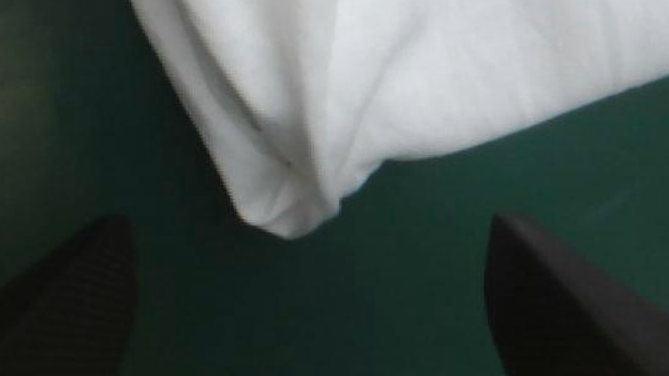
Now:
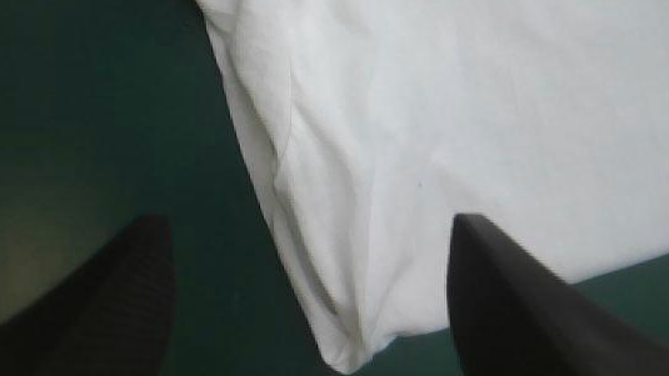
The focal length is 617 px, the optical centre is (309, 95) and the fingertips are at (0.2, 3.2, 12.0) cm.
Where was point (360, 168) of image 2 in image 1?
out of view
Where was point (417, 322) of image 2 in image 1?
[423, 137]
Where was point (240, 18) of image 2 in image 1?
out of view
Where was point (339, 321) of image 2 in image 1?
[269, 141]
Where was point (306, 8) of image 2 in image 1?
out of view
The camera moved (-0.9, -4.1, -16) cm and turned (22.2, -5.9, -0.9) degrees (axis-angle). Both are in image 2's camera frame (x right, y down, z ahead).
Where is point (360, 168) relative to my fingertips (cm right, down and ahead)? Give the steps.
Same point in image 1: out of view, so can't triangulate
Depth by eye ≈ 27.8 cm
Right of the camera = (x − centre x) × depth ÷ focal length = (360 − 309) × 27.8 ÷ 617 = 2.3 cm
Down from the camera = (y − centre y) × depth ÷ focal length = (168 − 95) × 27.8 ÷ 617 = 3.3 cm
From the fingertips = (right, down, depth) − fingertips = (2.3, 3.3, 27.8) − (0.2, 3.2, 12.0) = (2.1, 0.1, 15.8) cm
If I closed now, would that point be between the fingertips? no
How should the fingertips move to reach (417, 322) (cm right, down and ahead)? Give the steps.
Same point in image 1: (423, 137)
Lens distortion: small
With the camera's turn undone = (423, 137) rotated by (-22.2, 5.9, 0.9) degrees = (505, 405)
Parallax in x = 505 − 417 = 88 px
Pixels from centre = 505 − 309 = 196 px
Depth = (focal length × move right − pixels from centre × move ahead) ÷ parallax = (617 × (-0.9) − 196 × (-16)) ÷ 88 = (-555.3 − (-3136)) ÷ 88 = 2580.7 ÷ 88 = 29.3 cm
Right of the camera ≈ 5.0 cm
Down from the camera ≈ 10.7 cm
From the fingertips = (right, down, depth) − fingertips = (5.0, 10.7, 29.3) − (0.2, 3.2, 12.0) = (4.8, 7.5, 17.3) cm
If I closed now, would that point be between the fingertips? no
